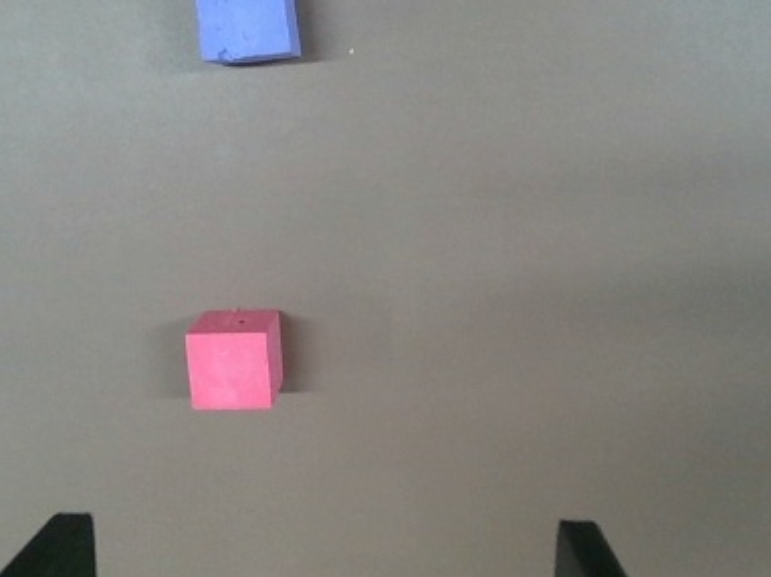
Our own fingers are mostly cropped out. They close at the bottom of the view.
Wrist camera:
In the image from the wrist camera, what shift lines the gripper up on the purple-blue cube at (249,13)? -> 74 millimetres to the left, 200 millimetres up
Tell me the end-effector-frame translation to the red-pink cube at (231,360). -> 96 millimetres to the left, 40 millimetres down, 403 millimetres forward
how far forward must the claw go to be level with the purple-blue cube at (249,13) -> 371 millimetres
